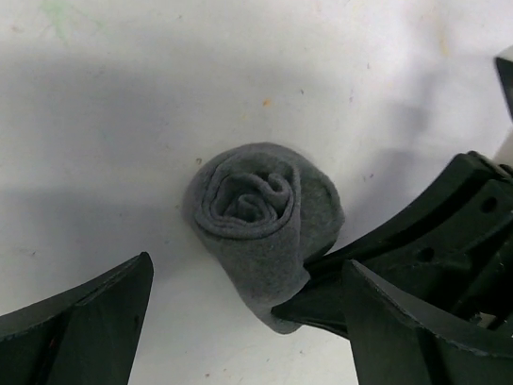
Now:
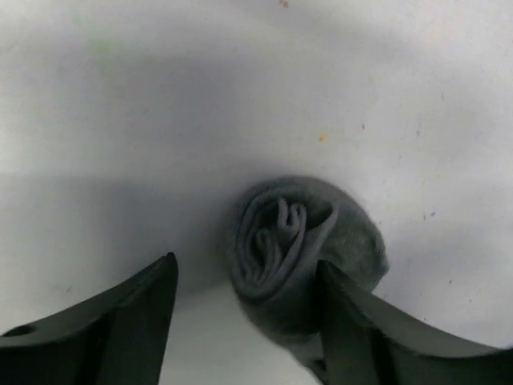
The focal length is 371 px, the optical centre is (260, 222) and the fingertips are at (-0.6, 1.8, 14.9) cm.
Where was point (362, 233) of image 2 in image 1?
[318, 186]
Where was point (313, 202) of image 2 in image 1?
[272, 163]
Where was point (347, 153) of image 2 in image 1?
[291, 116]
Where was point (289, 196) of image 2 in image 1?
[250, 161]
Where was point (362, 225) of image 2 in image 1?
[318, 179]
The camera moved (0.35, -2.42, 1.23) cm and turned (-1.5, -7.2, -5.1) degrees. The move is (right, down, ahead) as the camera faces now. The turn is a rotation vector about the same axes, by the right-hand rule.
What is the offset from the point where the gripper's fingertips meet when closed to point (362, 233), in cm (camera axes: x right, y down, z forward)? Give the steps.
Same point in image 1: (318, 186)
Lens distortion: small
Corrected for the turn = (318, 186) rotated by (1.5, 7.2, 5.1) degrees = (371, 183)
Parallax in y = 183 − 233 = -50 px
Pixels from centre = 183 − 222 = -39 px
Depth = (focal length × move down − pixels from centre × move ahead) / parallax = (371 × (-2.42) − (-39) × 1.23) / (-50) = (-897.82 − (-47.97)) / (-50) = -849.85 / (-50) = 17.0 cm
Right of the camera = (x − centre x) × depth / focal length = (362 − 260) × 17.0 / 371 = 4.7 cm
Down from the camera = (y − centre y) × depth / focal length = (233 − 222) × 17.0 / 371 = 0.5 cm
From the fingertips = (right, down, depth) − fingertips = (4.7, 0.5, 17.0) − (-0.6, 1.8, 14.9) = (5.3, -1.3, 2.1) cm
If I closed now, would that point be between the fingertips? no
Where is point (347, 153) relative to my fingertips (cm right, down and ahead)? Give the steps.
Same point in image 1: (291, 116)
Lens distortion: small
Corrected for the turn = (291, 116) rotated by (1.5, 7.2, 5.1) degrees = (349, 109)
Parallax in y = 109 − 153 = -44 px
Pixels from centre = 109 − 222 = -113 px
Depth = (focal length × move down − pixels from centre × move ahead) / parallax = (371 × (-2.42) − (-113) × 1.23) / (-44) = (-897.82 − (-138.99)) / (-44) = -758.83 / (-44) = 17.2 cm
Right of the camera = (x − centre x) × depth / focal length = (347 − 260) × 17.2 / 371 = 4.0 cm
Down from the camera = (y − centre y) × depth / focal length = (153 − 222) × 17.2 / 371 = -3.2 cm
From the fingertips = (right, down, depth) − fingertips = (4.0, -3.2, 17.2) − (-0.6, 1.8, 14.9) = (4.6, -5.0, 2.3) cm
If I closed now, would that point be between the fingertips? no
